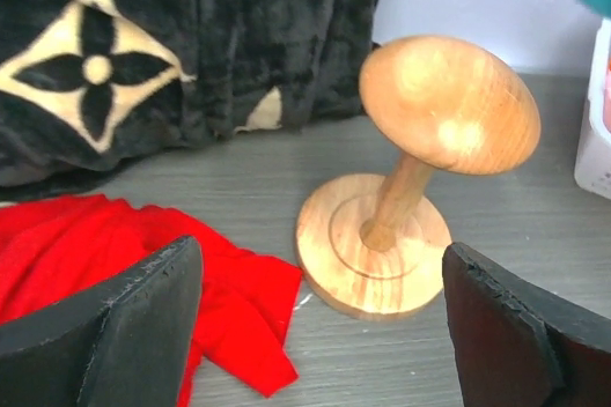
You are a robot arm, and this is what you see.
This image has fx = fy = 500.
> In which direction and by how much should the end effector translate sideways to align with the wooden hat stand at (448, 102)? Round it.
Right 3in
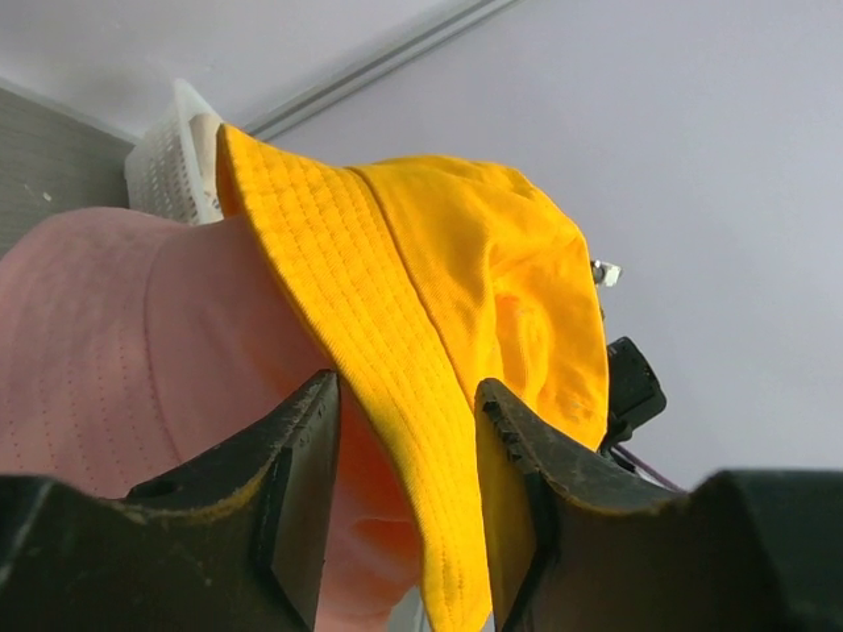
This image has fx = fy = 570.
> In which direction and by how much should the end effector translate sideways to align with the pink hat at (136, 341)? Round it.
Left 3in
